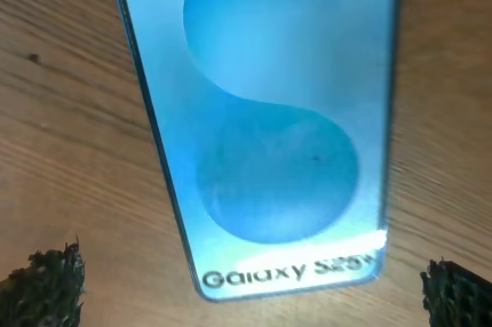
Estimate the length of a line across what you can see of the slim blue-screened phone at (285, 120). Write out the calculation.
Actual span: about 7.6 cm
Edge pixels: (151, 120), (389, 120)
Apparent span = 389 - 151 = 238 px
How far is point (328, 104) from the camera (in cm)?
11.7
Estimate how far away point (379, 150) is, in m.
0.126
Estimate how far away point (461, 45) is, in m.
0.121
